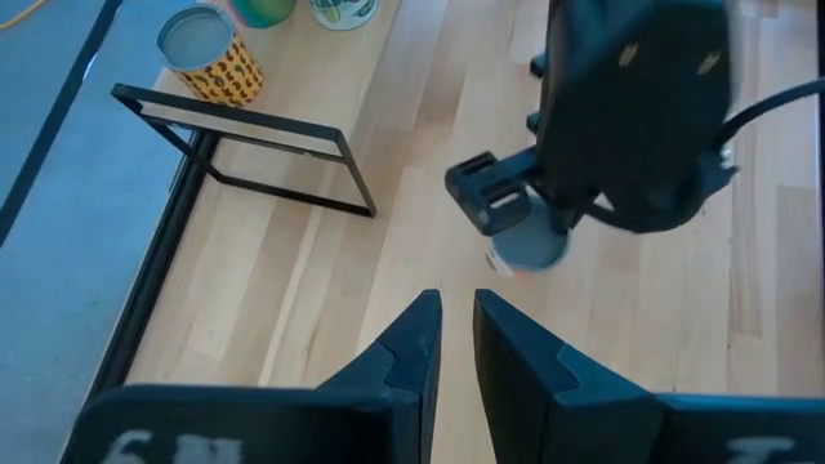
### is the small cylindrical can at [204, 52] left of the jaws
yes

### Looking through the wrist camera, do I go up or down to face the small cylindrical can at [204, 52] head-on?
For the fingers to point right at the small cylindrical can at [204, 52], the wrist-cam view says move up.

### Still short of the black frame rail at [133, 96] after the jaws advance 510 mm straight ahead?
no

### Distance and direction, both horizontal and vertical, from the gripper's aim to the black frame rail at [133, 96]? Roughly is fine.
Relative to where the gripper currently aims, the black frame rail at [133, 96] lies 247 mm to the left and 48 mm up.

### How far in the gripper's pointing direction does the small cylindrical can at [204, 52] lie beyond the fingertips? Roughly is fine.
The remaining forward travel before the fingers are even with the small cylindrical can at [204, 52] is 256 mm.

